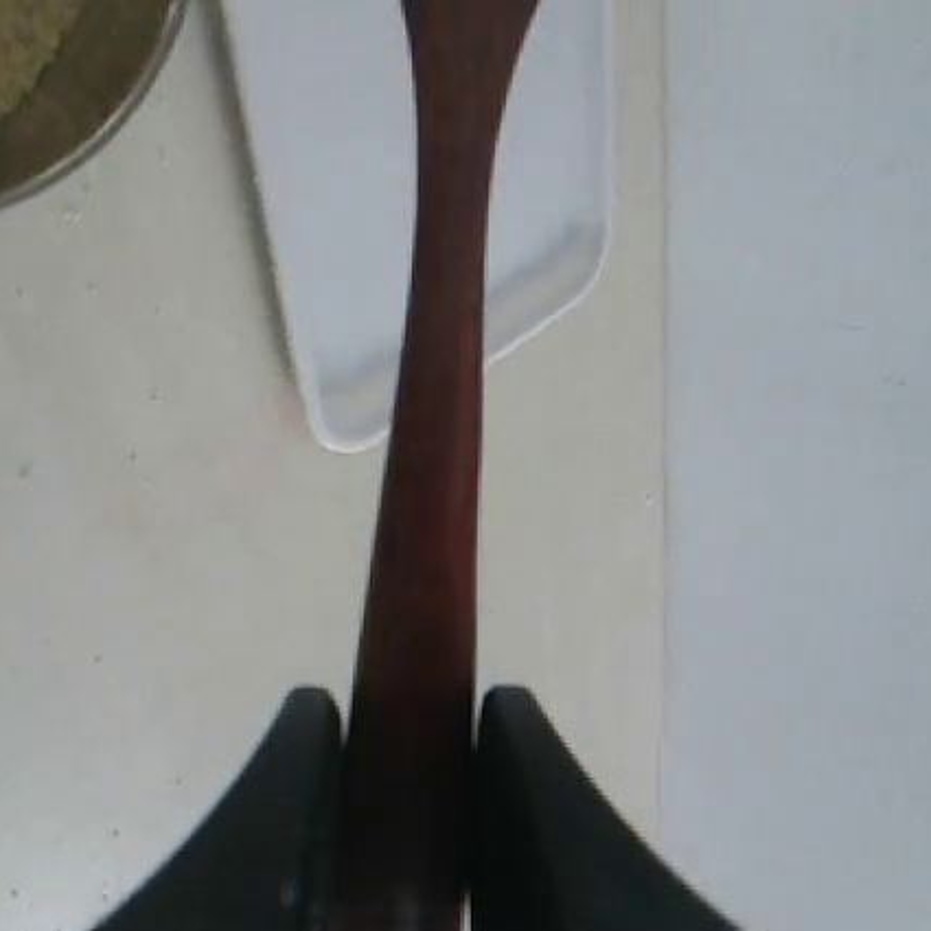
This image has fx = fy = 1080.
**Which one, the white tray seen at x=323, y=64 or the steel bowl seen at x=99, y=77, is farther from the gripper's fingertips?**
the white tray

**Which direction, right or left, would a robot push the steel bowl seen at x=99, y=77 to get it to the wooden spoon seen at x=401, y=864?**
right

**If the steel bowl seen at x=99, y=77 stays put, does the wooden spoon seen at x=401, y=864 need a nudge closer to the camera or farther from the camera to meet it?**
farther

**In this photo, would you say the steel bowl seen at x=99, y=77 is down or up from the wooden spoon seen at x=401, y=864?**
up

